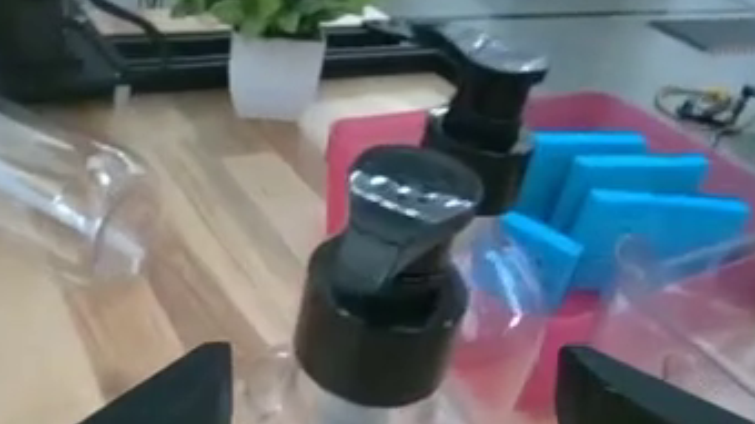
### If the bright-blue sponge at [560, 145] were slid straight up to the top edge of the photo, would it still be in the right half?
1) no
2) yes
2) yes

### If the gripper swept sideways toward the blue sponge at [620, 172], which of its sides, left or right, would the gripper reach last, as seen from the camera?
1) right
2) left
1) right

